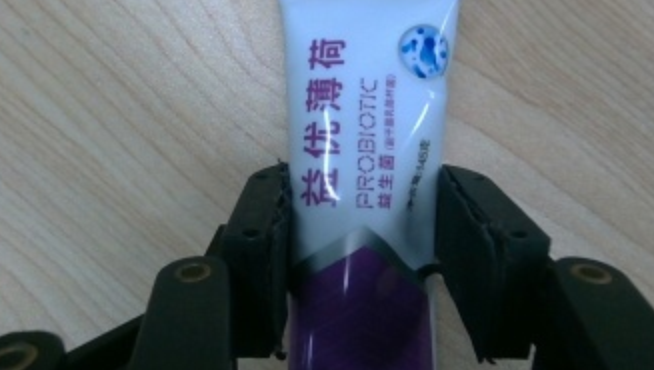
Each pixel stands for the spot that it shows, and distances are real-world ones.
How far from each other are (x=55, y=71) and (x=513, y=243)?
4.62 inches

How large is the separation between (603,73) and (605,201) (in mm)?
34

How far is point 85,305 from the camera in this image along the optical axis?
0.367 feet

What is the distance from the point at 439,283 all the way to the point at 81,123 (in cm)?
9.8

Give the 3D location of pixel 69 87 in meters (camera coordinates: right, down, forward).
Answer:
(-0.068, -0.026, 0.113)

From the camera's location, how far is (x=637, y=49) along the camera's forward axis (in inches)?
4.48

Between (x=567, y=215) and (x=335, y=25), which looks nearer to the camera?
(x=335, y=25)

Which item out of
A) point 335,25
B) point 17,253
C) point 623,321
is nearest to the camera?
point 623,321

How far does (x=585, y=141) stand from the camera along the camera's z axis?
0.371 ft

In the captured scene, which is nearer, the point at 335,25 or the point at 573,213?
the point at 335,25

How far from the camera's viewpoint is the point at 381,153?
84 mm

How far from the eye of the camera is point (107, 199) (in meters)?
0.11

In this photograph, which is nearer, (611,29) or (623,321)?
(623,321)

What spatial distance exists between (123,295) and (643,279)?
134mm

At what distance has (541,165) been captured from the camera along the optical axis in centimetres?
11.3

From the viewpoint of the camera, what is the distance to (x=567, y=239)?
0.11 metres

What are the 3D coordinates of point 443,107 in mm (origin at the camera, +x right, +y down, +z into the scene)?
(23, -16, 87)

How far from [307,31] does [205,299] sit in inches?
2.08

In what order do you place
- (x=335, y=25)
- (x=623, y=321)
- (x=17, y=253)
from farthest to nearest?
(x=17, y=253), (x=335, y=25), (x=623, y=321)

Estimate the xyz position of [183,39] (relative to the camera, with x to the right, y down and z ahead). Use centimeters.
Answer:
(-3.8, -3.9, 11.4)

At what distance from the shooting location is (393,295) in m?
0.08

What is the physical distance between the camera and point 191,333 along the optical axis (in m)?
0.06
